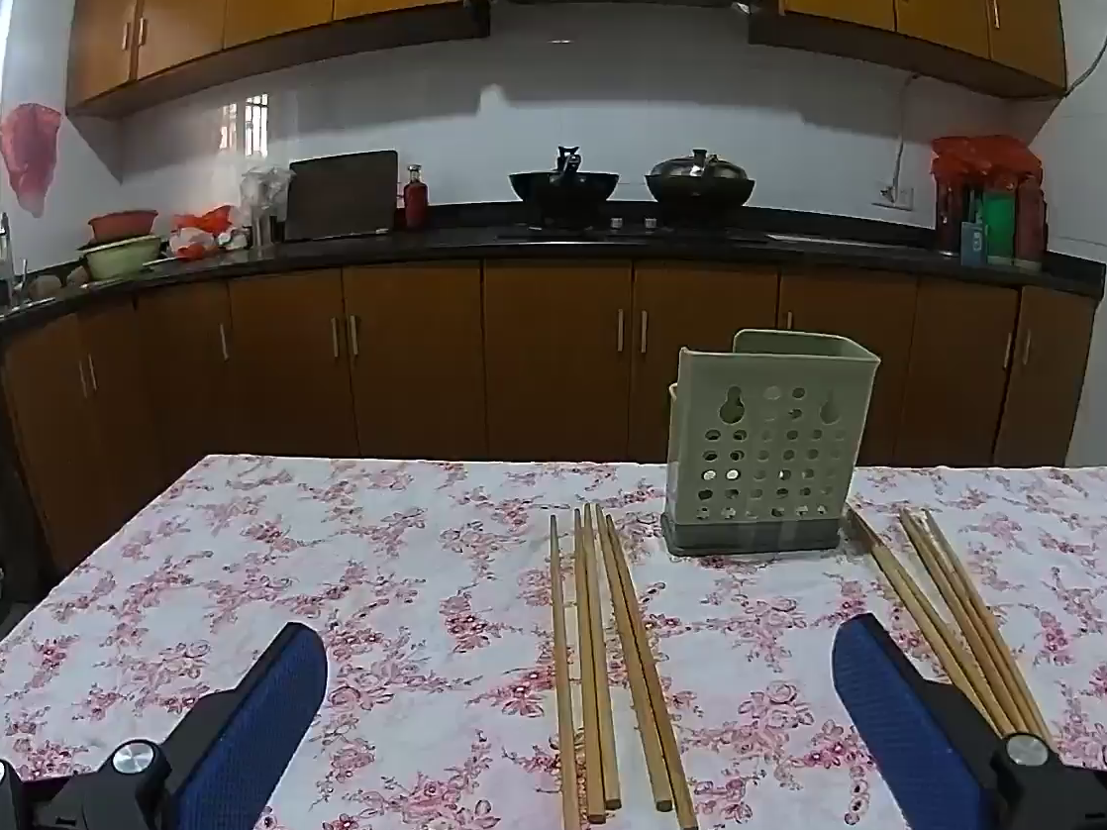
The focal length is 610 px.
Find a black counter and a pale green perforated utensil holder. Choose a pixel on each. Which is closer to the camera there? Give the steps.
Black counter: pixel (583, 238), depth: about 146.7 cm
Pale green perforated utensil holder: pixel (766, 456), depth: about 38.3 cm
Compare the depths: 38.3 < 146.7
Answer: pale green perforated utensil holder
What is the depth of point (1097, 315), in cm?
140.6
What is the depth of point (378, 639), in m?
0.318
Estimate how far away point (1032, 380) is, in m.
1.504
